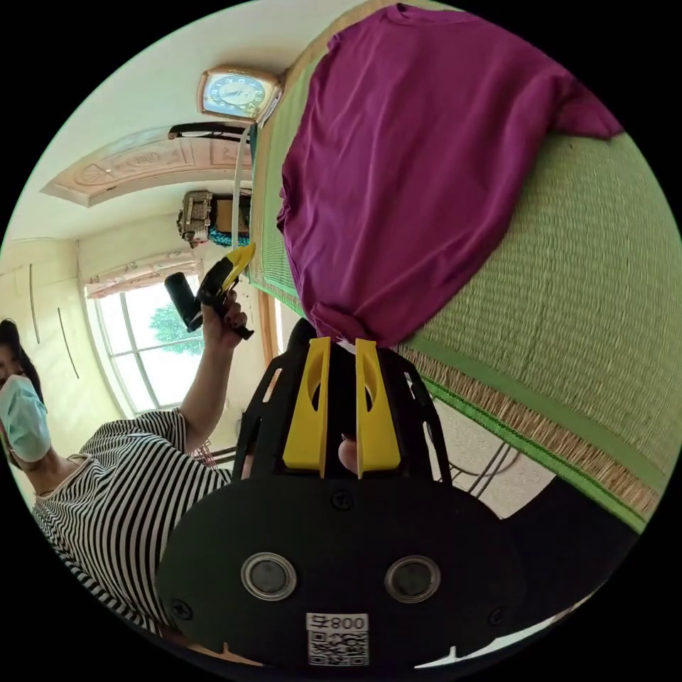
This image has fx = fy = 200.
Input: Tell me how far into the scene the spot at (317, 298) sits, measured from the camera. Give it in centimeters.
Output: The spot at (317, 298) sits about 33.1 cm away.
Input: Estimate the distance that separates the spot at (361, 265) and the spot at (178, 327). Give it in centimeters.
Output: The distance is about 346.5 cm.
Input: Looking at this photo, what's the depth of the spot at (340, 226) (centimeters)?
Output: Roughly 25.8 cm.
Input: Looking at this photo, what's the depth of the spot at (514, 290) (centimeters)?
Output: Roughly 10.7 cm.
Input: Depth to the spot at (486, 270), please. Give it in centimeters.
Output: Roughly 12.1 cm from the viewpoint.
